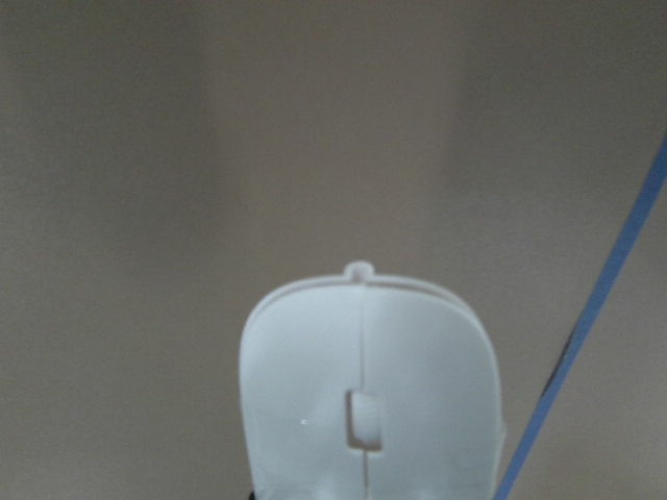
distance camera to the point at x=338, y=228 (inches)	8.8
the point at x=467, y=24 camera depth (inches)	7.3
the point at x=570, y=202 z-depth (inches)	9.1
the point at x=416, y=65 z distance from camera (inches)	7.6
